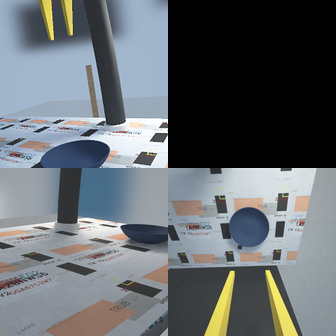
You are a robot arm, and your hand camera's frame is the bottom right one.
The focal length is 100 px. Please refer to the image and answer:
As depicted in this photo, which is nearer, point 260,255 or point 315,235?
point 260,255

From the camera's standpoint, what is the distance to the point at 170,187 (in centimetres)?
36.5

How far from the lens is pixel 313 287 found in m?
1.672

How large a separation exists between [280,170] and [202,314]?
0.827 metres

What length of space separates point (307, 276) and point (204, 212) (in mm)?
1663

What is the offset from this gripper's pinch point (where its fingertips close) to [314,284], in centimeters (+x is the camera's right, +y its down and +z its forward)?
(104.2, 49.9, 147.2)

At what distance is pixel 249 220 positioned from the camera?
42.0cm

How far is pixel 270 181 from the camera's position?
0.359 m

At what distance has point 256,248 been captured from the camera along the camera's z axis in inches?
19.30

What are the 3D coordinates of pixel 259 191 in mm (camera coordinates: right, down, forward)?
(28, -229, 372)

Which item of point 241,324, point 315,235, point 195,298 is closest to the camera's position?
point 241,324

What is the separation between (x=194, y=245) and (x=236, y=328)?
49.3 centimetres

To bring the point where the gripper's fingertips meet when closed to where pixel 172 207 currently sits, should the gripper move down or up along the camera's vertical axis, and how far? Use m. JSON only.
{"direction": "up", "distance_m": 0.210}

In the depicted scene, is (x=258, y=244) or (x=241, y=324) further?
(x=241, y=324)

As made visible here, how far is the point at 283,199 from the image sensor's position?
1.271ft

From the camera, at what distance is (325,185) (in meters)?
0.969

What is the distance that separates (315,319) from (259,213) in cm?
278.1

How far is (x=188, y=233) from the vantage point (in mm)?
451

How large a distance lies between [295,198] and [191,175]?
0.388 m

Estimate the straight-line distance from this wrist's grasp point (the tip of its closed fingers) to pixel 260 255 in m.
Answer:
0.349

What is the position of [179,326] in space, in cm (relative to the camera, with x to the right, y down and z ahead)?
(-40.8, 41.9, 56.0)

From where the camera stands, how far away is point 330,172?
3.024 feet

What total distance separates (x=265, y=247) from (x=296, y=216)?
19.0 cm

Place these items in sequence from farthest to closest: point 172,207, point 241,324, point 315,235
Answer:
point 315,235
point 241,324
point 172,207

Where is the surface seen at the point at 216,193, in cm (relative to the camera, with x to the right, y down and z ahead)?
(-13.6, -22.0, 37.6)

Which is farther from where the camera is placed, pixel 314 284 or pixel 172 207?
pixel 314 284

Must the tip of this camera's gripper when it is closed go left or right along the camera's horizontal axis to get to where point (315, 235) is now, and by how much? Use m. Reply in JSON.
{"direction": "right", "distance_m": 0.786}
